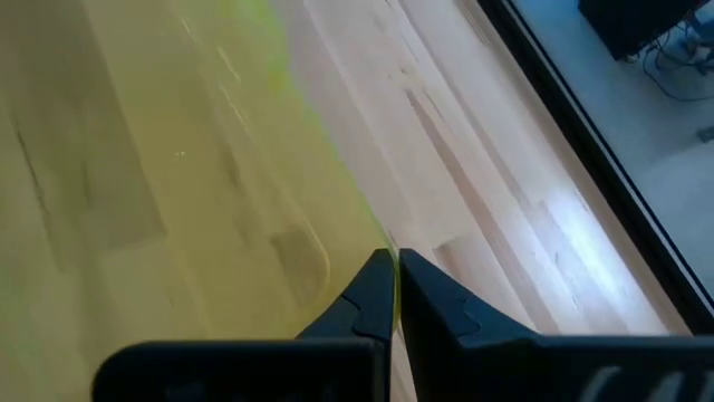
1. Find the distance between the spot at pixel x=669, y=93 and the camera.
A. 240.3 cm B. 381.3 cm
A
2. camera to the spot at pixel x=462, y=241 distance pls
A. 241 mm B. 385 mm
A
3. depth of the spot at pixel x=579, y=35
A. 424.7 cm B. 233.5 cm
B
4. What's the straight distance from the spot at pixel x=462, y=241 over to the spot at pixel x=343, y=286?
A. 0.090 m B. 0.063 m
A
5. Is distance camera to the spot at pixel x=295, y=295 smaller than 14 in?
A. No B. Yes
B
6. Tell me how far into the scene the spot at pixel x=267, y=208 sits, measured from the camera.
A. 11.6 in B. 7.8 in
B
